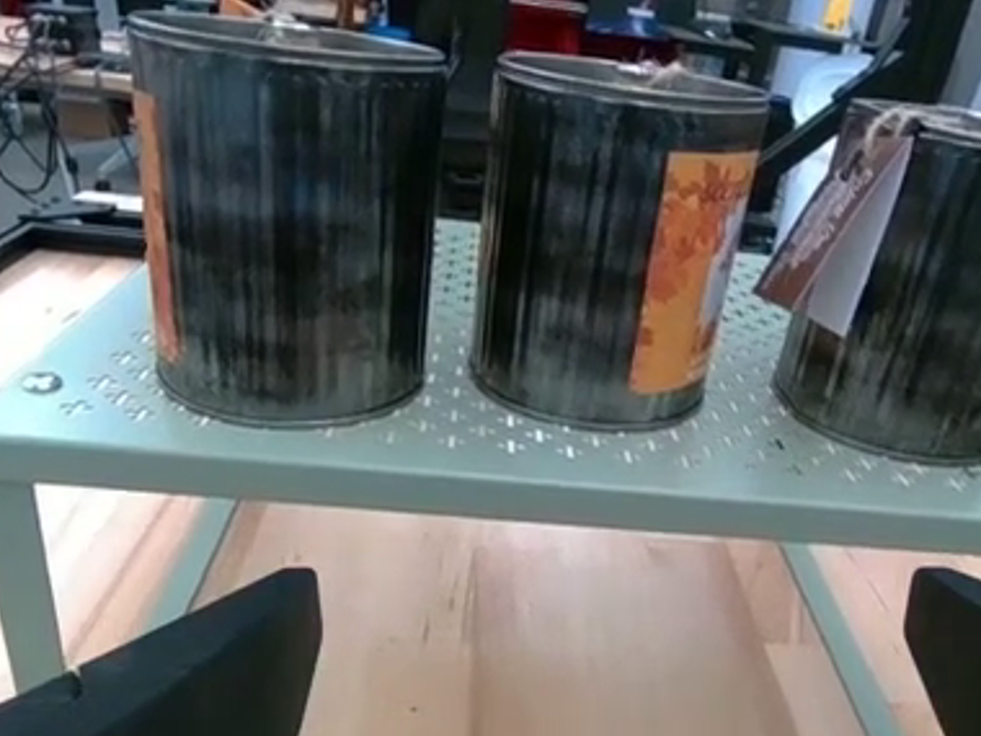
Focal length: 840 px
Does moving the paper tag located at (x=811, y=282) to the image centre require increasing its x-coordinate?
no
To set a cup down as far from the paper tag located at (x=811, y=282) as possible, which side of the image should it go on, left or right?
left
